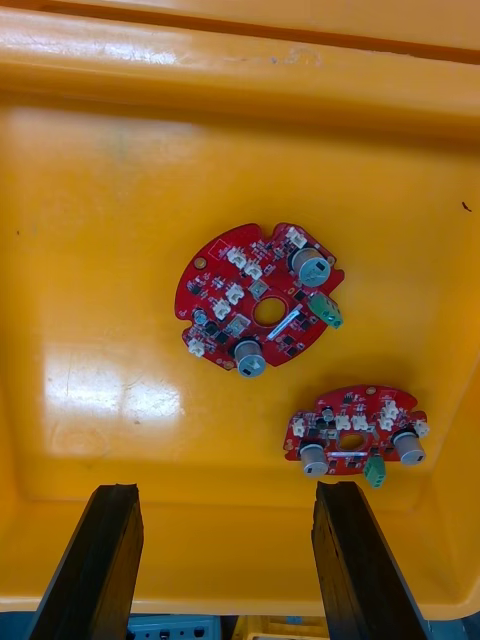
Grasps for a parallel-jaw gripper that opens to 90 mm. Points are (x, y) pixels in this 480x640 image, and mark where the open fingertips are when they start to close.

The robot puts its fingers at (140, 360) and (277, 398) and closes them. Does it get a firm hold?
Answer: No

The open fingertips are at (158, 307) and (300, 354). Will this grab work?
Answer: Yes

